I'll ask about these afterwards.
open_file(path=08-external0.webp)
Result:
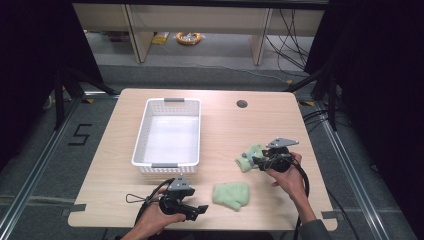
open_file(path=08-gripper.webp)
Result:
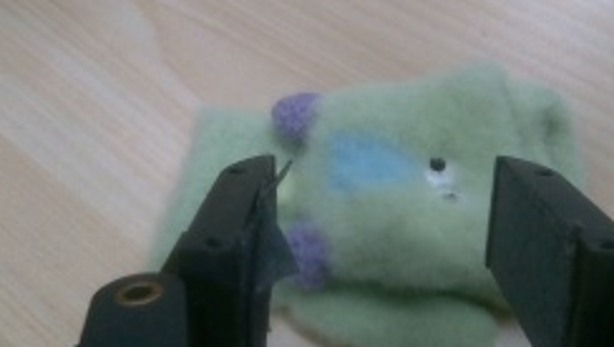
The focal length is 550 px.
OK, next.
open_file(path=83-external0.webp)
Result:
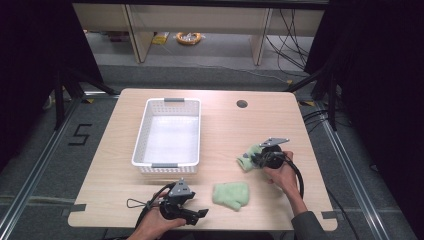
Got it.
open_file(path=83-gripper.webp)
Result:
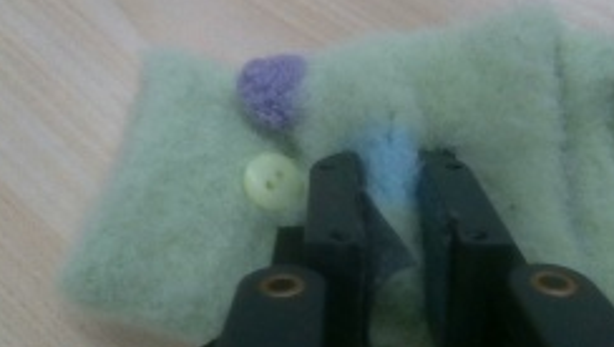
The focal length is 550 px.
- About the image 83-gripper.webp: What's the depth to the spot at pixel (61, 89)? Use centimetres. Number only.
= 14.1
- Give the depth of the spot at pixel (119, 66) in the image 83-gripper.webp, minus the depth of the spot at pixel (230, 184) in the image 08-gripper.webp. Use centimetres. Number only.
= 5.2
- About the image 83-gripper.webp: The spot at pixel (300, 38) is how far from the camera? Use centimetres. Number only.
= 14.3
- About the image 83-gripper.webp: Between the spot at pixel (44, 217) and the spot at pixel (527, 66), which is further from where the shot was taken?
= spot at pixel (44, 217)
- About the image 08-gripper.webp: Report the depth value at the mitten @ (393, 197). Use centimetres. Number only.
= 13.5
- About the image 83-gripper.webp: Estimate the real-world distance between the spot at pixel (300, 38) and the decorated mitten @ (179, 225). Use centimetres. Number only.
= 6.5
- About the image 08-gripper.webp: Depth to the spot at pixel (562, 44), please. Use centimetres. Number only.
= 19.0
